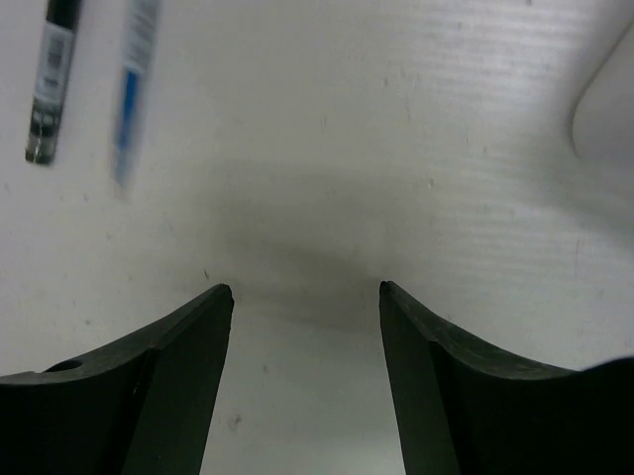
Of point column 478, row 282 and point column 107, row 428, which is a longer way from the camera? point column 478, row 282
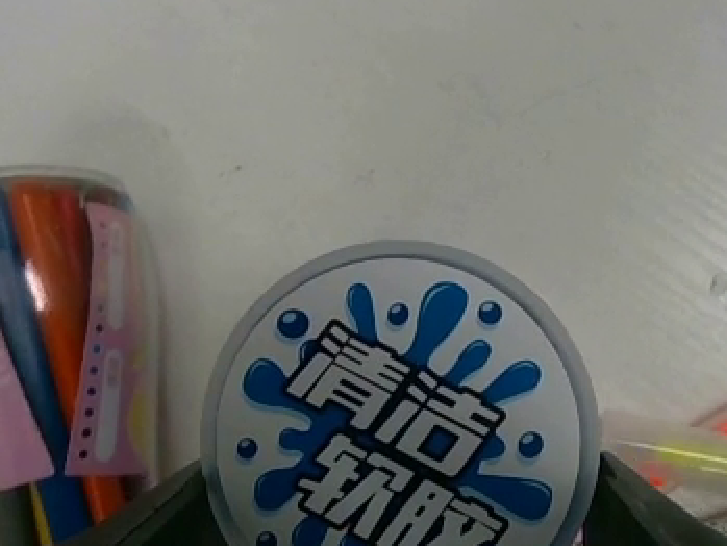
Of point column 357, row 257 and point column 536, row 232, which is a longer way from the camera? point column 536, row 232
